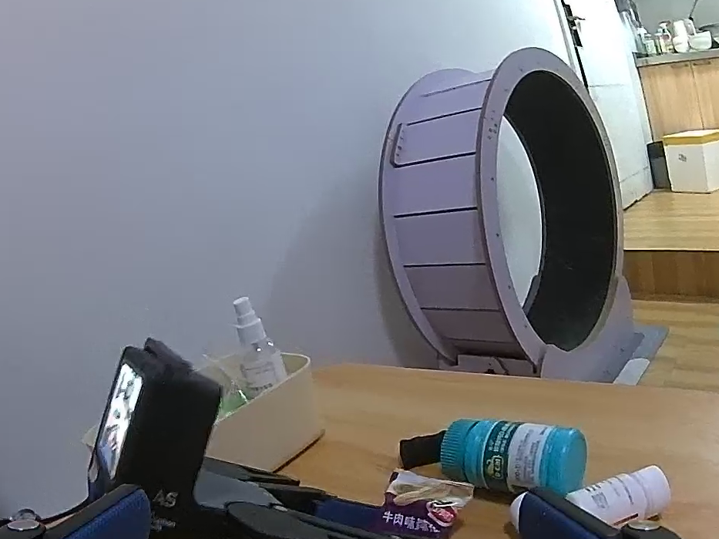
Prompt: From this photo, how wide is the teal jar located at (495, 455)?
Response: 2 inches

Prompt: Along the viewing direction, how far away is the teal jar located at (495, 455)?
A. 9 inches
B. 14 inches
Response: B. 14 inches

